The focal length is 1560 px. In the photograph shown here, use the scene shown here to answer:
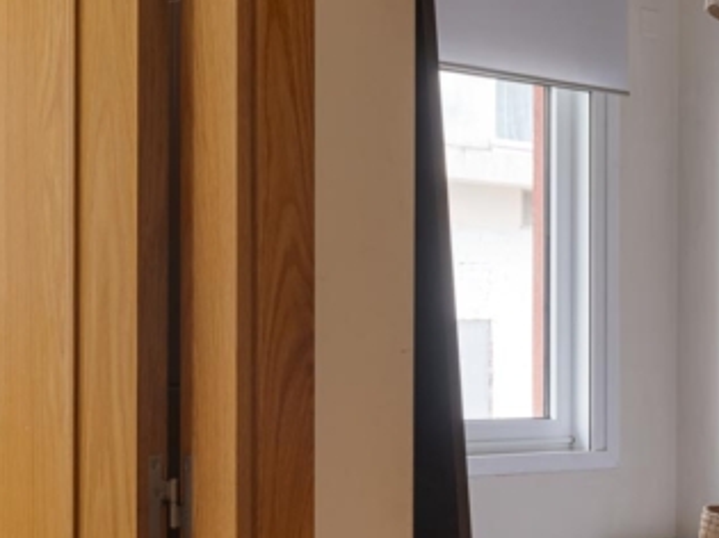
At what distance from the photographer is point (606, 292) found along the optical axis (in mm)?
5199

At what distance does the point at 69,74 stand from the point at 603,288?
3.61m

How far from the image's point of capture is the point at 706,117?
5291 millimetres

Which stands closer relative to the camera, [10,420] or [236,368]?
[236,368]

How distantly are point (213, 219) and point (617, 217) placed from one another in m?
3.74

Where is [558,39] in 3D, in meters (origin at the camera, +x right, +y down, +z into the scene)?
(0.62, -0.72, 4.97)

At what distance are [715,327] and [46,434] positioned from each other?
3777 mm

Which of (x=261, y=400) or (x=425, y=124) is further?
(x=425, y=124)

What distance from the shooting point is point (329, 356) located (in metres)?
1.64

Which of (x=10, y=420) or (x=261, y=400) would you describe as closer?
(x=261, y=400)

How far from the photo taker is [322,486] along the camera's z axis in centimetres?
163

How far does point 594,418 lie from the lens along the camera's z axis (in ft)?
17.0

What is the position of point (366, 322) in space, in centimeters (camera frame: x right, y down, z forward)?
(1, 6, 168)

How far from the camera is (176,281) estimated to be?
169 cm

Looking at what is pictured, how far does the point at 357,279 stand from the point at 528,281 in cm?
352

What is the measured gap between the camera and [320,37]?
1648 mm

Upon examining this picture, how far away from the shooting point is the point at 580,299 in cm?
520

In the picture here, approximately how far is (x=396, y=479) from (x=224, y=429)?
23cm

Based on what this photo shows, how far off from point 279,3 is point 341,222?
236 mm

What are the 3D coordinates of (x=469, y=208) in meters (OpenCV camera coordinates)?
(0.35, -0.19, 5.00)

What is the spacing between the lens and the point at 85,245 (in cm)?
173
